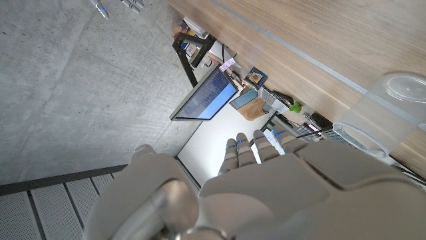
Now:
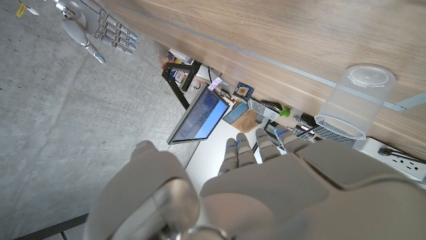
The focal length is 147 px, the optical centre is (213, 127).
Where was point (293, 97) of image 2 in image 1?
[308, 93]
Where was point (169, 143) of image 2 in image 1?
[172, 118]
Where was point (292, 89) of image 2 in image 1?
[311, 85]
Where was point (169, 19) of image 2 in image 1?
out of view
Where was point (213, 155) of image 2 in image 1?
[214, 137]
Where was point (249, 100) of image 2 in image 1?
[261, 88]
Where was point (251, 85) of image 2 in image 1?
[266, 72]
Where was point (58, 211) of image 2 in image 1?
[61, 164]
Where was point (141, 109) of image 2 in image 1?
[147, 78]
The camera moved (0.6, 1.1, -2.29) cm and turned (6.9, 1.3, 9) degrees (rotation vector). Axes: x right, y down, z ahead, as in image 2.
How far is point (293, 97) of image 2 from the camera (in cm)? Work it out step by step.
In image 1: (308, 93)
Lens distortion: small
Without the rotation = (308, 93) rotated by (-6.9, -1.3, -9) degrees = (296, 98)
Shift in x = 296 - 293 = 3 px, too small to triangulate
Estimated depth ≈ 51.4 cm
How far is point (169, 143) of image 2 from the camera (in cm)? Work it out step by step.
In image 1: (172, 118)
Lens distortion: small
Without the rotation = (172, 118) rotated by (-6.9, -1.3, -9) degrees = (169, 143)
Shift in x = 169 - 169 = 0 px, too small to triangulate
Estimated depth ≈ 80.5 cm
